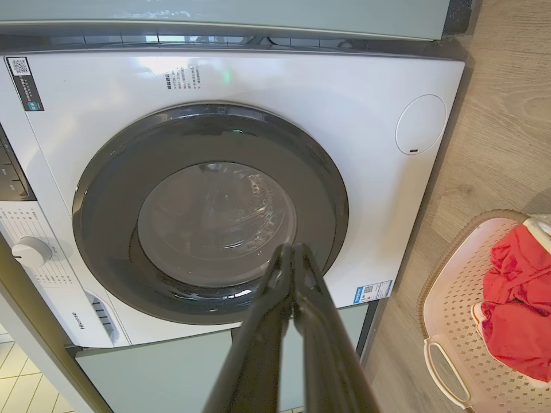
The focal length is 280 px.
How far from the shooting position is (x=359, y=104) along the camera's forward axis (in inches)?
19.30

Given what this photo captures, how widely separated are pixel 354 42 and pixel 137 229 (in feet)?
1.642

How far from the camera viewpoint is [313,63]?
0.446m

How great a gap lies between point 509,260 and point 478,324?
161 mm

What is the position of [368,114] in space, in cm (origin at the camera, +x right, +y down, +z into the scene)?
(16.7, -16.6, 50.2)

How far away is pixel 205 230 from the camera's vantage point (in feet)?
1.899

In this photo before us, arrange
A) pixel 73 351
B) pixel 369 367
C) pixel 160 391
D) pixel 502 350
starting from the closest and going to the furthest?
pixel 502 350 → pixel 73 351 → pixel 160 391 → pixel 369 367

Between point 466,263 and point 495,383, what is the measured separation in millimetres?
194

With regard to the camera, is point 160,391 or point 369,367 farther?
point 369,367

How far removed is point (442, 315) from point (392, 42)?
49.3 cm

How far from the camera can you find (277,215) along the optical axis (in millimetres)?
586

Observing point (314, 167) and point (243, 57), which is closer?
point (243, 57)

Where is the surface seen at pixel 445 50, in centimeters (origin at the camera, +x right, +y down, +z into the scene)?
(32.1, -29.5, 51.1)

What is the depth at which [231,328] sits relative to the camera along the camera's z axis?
73.0 centimetres

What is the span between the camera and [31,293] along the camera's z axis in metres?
0.564

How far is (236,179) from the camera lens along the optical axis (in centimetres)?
53.0

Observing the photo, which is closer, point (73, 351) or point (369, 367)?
point (73, 351)

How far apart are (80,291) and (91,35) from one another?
46.3cm

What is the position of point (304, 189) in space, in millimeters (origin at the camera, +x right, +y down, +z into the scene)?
(53, -31, 520)

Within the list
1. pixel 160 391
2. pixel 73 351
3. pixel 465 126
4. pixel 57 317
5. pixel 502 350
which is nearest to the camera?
pixel 502 350

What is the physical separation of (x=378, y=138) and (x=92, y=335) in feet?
2.446

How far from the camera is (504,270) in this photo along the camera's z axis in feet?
1.296

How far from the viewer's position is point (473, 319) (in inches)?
19.09
